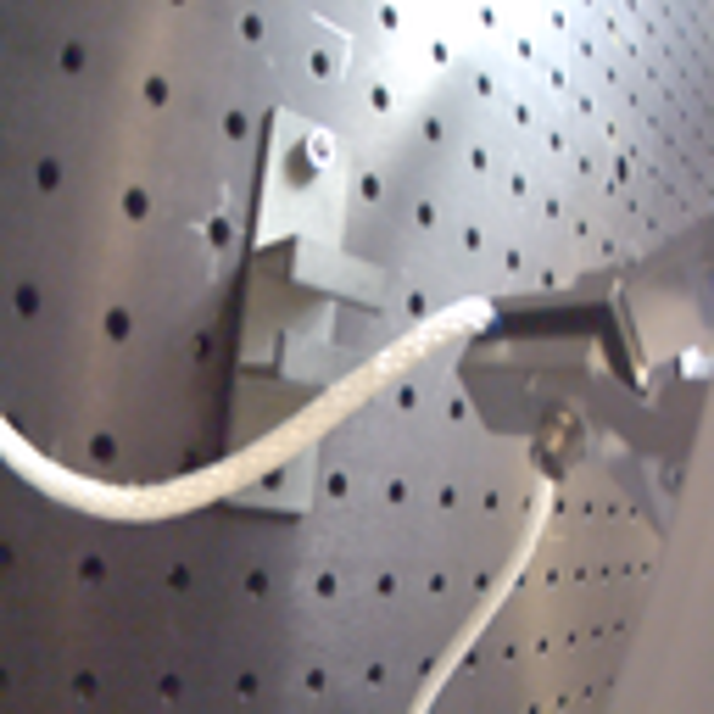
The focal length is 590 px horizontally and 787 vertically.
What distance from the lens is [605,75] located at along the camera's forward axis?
283mm

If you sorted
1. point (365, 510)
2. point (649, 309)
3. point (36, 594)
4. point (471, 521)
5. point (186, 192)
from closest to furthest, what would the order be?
point (649, 309)
point (36, 594)
point (186, 192)
point (365, 510)
point (471, 521)

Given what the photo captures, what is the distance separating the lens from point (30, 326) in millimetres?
129

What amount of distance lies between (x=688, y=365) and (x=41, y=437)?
333mm

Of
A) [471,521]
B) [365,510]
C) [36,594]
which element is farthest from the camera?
[471,521]

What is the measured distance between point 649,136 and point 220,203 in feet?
0.891

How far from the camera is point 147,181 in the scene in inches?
5.75

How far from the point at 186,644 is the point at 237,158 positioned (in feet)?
0.344

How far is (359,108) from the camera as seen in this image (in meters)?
0.187

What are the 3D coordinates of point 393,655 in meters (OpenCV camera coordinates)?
(0.011, 0.078, 0.198)

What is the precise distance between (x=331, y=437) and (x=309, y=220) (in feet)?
0.166

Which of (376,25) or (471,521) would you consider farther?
(471,521)

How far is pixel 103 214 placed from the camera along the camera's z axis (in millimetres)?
139

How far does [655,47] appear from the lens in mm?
325

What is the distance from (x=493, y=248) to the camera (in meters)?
0.225

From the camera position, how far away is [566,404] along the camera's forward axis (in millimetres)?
106

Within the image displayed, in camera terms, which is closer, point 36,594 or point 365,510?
point 36,594

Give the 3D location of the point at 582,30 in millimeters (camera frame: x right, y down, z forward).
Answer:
(114, -129, 270)

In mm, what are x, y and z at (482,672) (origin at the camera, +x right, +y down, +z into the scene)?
(50, 97, 227)

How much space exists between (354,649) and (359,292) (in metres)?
0.093

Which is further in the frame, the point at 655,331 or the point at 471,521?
the point at 471,521

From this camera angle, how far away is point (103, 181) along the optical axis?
0.139 metres

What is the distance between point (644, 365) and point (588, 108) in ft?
0.639
